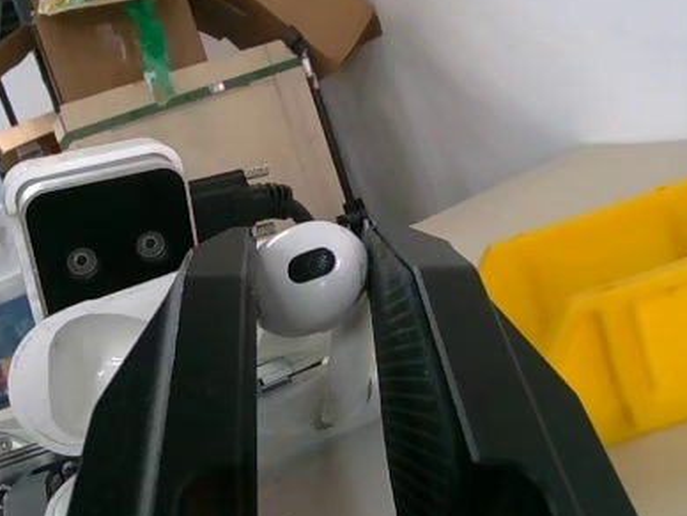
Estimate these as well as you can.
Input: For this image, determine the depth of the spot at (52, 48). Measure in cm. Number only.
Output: 98.5
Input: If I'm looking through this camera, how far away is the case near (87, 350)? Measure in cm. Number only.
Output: 15.9
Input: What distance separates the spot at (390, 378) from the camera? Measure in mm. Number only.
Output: 83
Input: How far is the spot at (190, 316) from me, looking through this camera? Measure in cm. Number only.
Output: 7.1
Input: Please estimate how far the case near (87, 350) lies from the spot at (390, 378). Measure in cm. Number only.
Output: 10.0
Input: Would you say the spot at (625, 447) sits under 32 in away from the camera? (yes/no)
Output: Yes.
